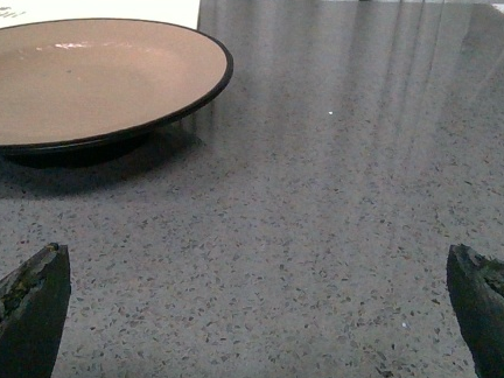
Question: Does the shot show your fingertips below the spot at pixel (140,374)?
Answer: no

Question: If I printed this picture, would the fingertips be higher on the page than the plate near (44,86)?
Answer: no

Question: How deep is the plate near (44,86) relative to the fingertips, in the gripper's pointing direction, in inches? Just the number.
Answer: 9.9

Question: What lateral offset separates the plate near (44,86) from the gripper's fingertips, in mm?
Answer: left: 133

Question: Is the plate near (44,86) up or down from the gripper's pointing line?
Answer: down

